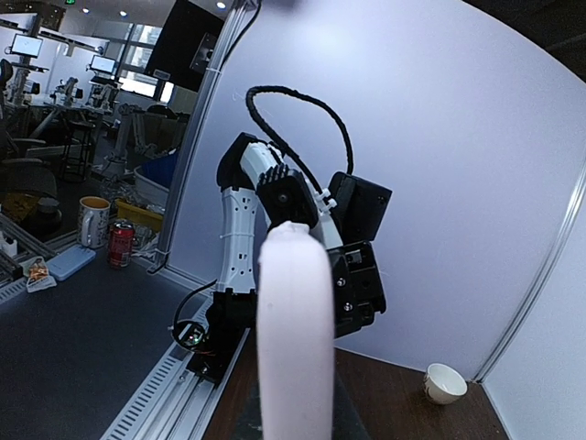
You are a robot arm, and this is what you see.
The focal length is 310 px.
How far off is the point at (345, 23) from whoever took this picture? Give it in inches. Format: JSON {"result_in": 24.2}
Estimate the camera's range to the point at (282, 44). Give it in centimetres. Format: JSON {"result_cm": 64.0}
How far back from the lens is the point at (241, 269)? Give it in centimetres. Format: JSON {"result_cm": 54.2}
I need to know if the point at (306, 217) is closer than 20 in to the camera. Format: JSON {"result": true}
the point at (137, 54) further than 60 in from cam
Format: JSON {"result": true}
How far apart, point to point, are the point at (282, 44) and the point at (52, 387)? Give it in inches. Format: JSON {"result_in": 31.7}
